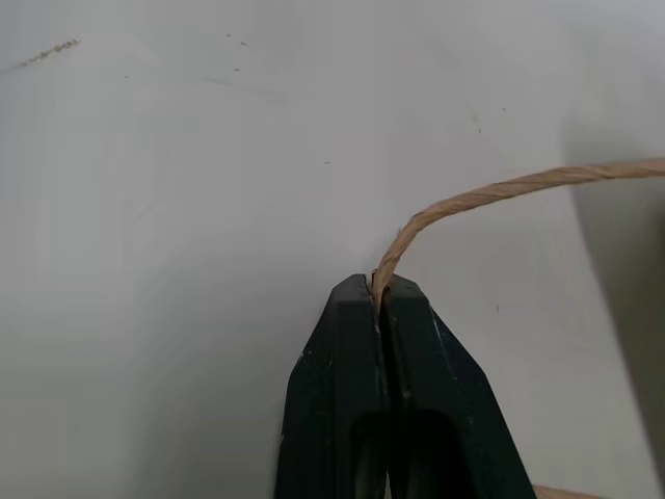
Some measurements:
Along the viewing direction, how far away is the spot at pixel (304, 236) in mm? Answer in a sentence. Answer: It's 106 mm away.
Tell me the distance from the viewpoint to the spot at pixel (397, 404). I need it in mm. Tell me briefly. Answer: Estimated at 62 mm.
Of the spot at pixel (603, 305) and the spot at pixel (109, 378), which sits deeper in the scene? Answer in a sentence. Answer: The more distant is the spot at pixel (603, 305).
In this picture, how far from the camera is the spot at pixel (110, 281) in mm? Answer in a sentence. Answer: It's 91 mm away.
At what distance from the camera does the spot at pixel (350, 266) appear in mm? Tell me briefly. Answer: Roughly 105 mm.
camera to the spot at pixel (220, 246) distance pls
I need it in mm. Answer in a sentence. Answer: It's 100 mm away.
